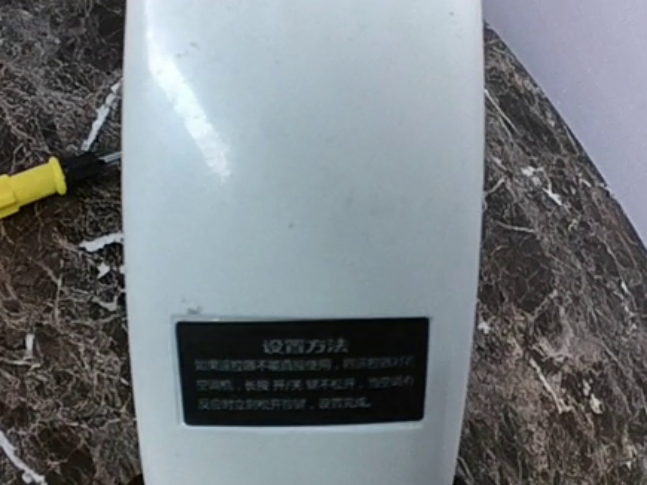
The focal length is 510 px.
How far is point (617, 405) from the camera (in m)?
0.30
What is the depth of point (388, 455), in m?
0.07
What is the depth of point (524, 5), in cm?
42.0
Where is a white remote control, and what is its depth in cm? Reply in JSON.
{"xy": [302, 79], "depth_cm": 6.7}
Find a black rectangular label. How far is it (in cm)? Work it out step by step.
Position in the image: (348, 371)
Edge pixels: (181, 374), (426, 370)
Size in pixels = √((426 - 181)² + (374 - 370)²) = 245 px
Real size ≈ 3.6 cm
Distance from the camera = focal length · real size / size in pixels = 510 · 3.6 / 245 = 7.5 cm
